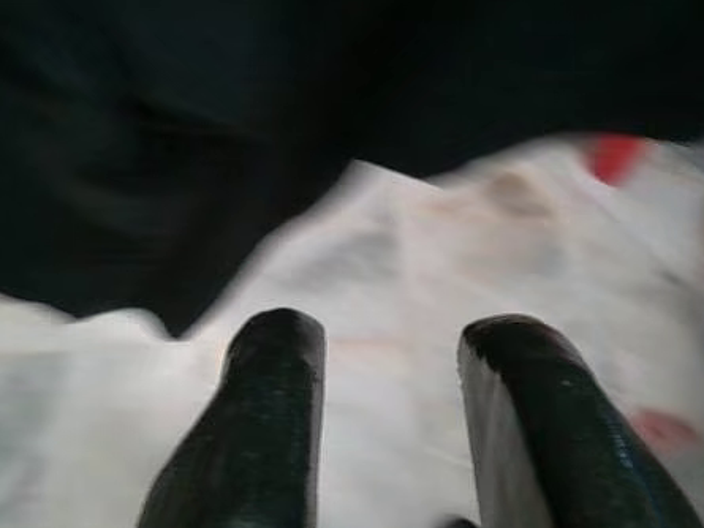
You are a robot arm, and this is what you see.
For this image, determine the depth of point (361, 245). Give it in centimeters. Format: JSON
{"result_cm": 91.8}
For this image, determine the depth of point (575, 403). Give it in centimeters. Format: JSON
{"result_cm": 6.8}
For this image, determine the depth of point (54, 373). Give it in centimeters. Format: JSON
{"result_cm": 77.3}
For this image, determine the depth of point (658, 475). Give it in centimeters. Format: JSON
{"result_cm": 6.2}
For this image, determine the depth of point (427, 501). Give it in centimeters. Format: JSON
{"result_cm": 77.3}
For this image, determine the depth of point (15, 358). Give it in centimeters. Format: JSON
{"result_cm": 77.6}
